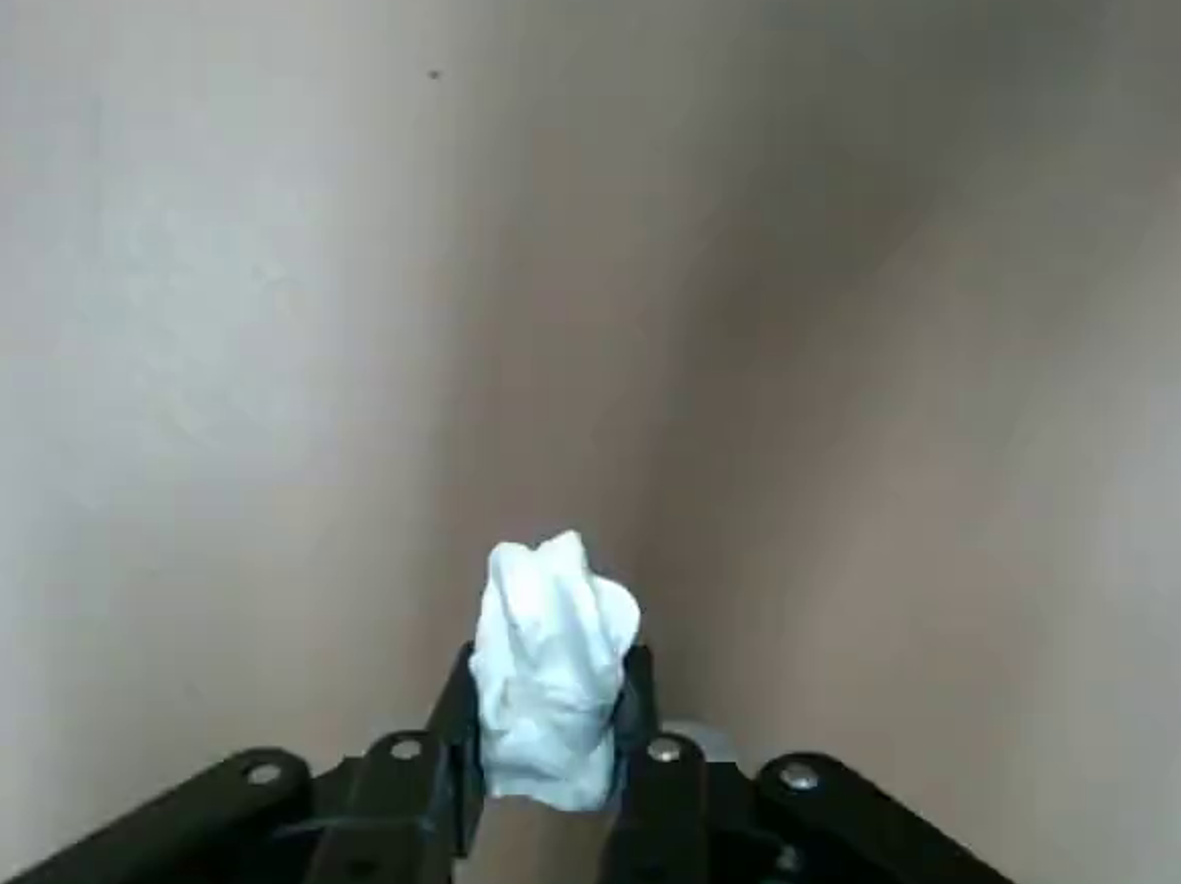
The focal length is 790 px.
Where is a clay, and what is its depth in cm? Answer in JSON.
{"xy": [553, 675], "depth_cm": 13.9}
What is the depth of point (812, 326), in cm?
30.8
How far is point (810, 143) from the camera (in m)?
0.286
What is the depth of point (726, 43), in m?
0.273
